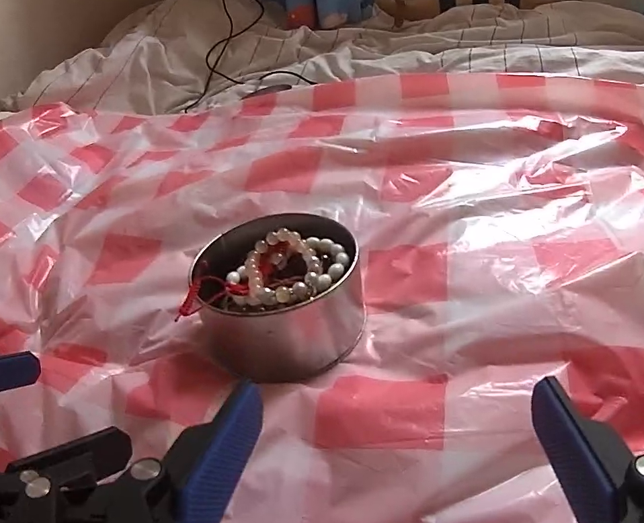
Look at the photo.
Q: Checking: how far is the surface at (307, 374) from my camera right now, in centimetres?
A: 21.2
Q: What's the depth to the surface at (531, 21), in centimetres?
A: 61.8
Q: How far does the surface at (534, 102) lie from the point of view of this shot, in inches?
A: 15.3
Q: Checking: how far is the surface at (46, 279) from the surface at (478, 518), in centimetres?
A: 38.0
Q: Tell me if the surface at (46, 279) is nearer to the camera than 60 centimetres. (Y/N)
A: Y.
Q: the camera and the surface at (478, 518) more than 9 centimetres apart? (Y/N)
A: Y.
